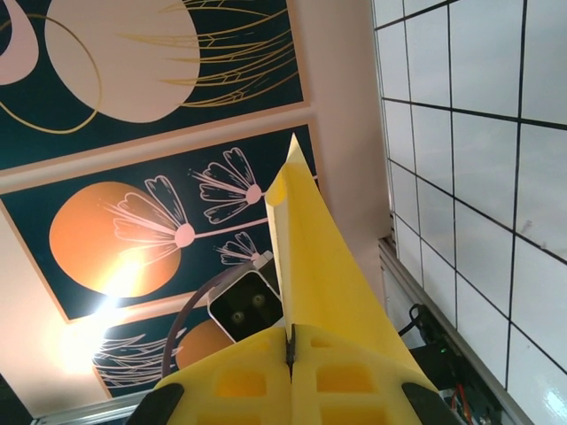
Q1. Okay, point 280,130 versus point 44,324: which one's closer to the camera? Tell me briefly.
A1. Point 280,130 is closest.

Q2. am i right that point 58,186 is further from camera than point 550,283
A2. Yes

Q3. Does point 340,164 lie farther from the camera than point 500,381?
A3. Yes

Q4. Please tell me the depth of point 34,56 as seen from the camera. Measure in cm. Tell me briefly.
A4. About 59.2 centimetres.

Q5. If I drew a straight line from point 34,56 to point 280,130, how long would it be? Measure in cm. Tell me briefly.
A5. approx 44.0 centimetres

